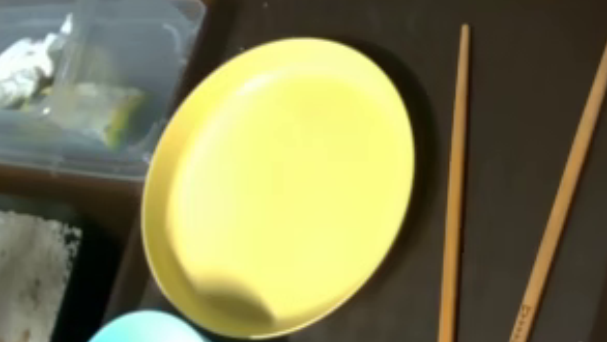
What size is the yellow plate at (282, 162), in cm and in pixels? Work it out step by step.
Physical size ≈ 18.4 cm
Edges: (190, 318), (365, 56)
Apparent size = √((365 − 190)² + (318 − 56)²) = 315 px
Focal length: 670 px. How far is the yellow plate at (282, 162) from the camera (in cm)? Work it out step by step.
Distance from the camera = focal length × physical size ÷ apparent size = 670 × 18.4 ÷ 315 = 39.1 cm
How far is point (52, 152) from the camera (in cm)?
50.6
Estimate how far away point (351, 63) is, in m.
0.391
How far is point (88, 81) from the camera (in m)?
0.406
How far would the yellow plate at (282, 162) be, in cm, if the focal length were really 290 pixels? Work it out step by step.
Distance from the camera = focal length × physical size ÷ apparent size = 290 × 18.4 ÷ 315 = 16.9 cm
